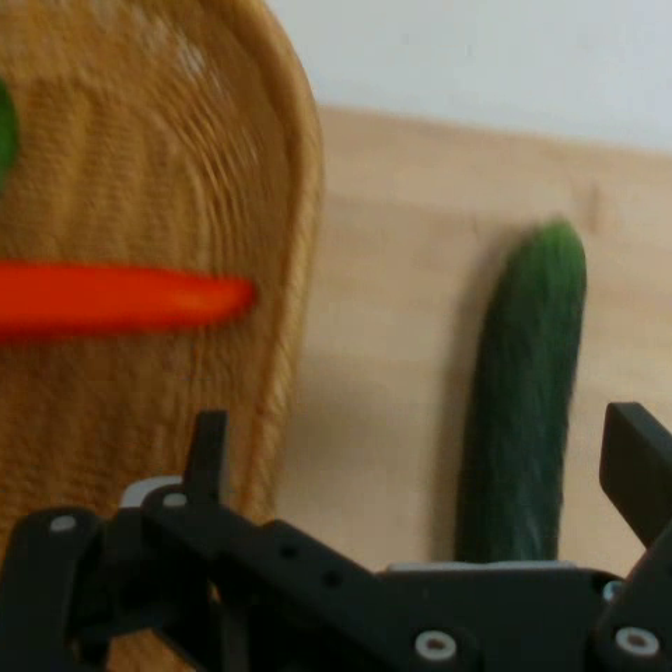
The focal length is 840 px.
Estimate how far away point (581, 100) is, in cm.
39.1
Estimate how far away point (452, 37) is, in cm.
40.1
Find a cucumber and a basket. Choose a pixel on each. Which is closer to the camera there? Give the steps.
Cucumber: pixel (524, 374), depth ≈ 31.8 cm
Basket: pixel (172, 140), depth ≈ 37.3 cm
Compare the depths: 31.8 < 37.3
Closer: cucumber
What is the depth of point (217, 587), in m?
0.123
